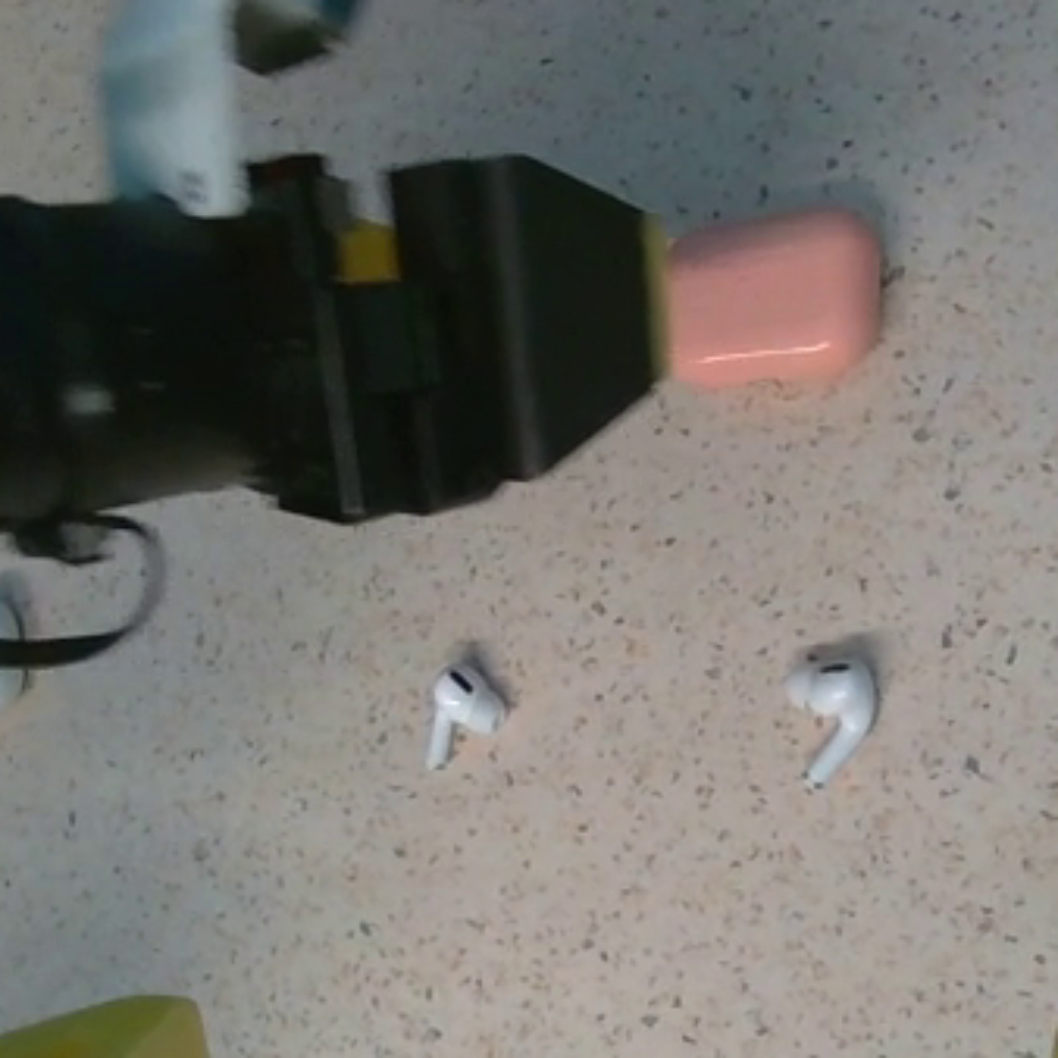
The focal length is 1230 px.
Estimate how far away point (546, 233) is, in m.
0.224
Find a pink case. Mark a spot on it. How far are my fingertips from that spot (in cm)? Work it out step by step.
Where the fingertips would meet: at (626, 1056), depth ≈ 9.3 cm
Pink case: at (774, 298), depth ≈ 31.4 cm
Forward = object depth - fingertip depth = 31.4 - 9.3 = 22.1 cm
Right of the fingertips ≈ 4.1 cm
Down from the fingertips ≈ -11.2 cm
Distance = √(forward² + right² + down²) = √(22.1² + 4.1² + (-11.2)²) = 25.1 cm
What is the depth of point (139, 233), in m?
0.212
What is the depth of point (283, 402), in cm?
22.1
